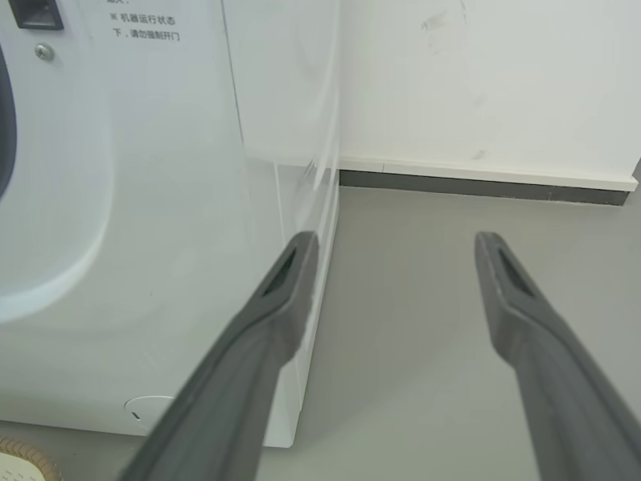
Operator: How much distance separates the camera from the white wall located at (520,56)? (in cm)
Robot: 69.2 cm
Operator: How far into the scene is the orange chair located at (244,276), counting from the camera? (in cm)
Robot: I can't spot any orange chair.
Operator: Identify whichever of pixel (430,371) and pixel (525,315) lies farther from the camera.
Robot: Pixel (430,371)
